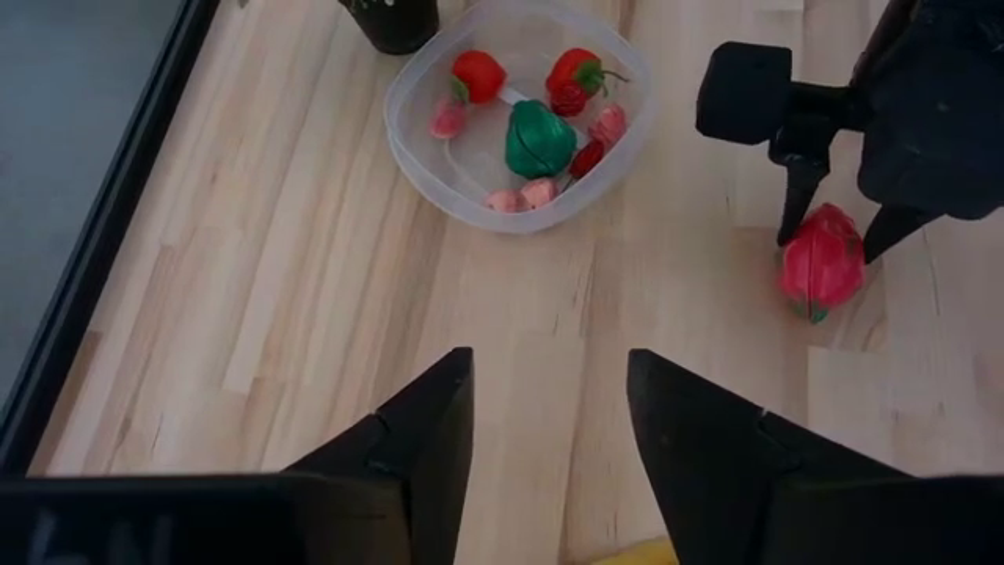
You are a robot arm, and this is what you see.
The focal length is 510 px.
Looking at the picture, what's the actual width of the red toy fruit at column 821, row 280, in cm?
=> I'd estimate 5.5 centimetres.
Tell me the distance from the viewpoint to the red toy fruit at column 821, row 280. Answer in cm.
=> It's roughly 30.3 centimetres from the lens.
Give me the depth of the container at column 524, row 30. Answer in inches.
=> 16.2 inches.
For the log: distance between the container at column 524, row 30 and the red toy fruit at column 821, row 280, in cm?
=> ~29.1 centimetres
